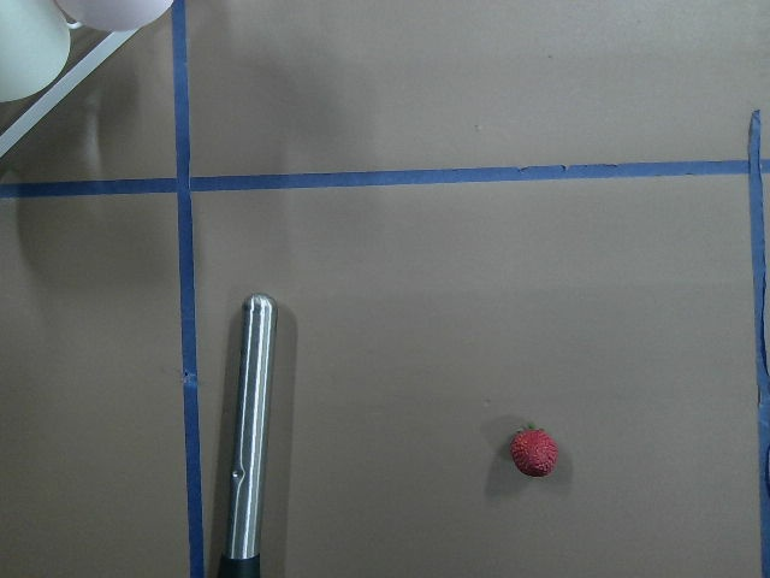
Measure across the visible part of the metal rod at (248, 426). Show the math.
Actual size: about 2.0 cm
Endpoints: (236, 426), (266, 428)
Size in pixels = sqrt((266 - 236)^2 + (428 - 426)^2) = 30 px
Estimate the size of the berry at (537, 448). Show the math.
Actual size: about 3.0 cm
Endpoints: (518, 468), (550, 436)
Size in pixels = sqrt((550 - 518)^2 + (468 - 436)^2) = 45 px
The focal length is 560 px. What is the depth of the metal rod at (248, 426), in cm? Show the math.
Distance = focal length * actual size / size in pixels = 560 * 2.0 / 30 = 37.3 cm
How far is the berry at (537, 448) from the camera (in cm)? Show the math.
Distance = focal length * actual size / size in pixels = 560 * 3.0 / 45 = 37.3 cm
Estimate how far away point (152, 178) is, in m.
0.39
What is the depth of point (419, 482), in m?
0.39
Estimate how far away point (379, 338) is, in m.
0.39
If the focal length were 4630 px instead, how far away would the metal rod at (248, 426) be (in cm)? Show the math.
Distance = focal length * actual size / size in pixels = 4630 * 2.0 / 30 = 308.7 cm
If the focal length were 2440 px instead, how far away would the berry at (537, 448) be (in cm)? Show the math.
Distance = focal length * actual size / size in pixels = 2440 * 3.0 / 45 = 162.7 cm
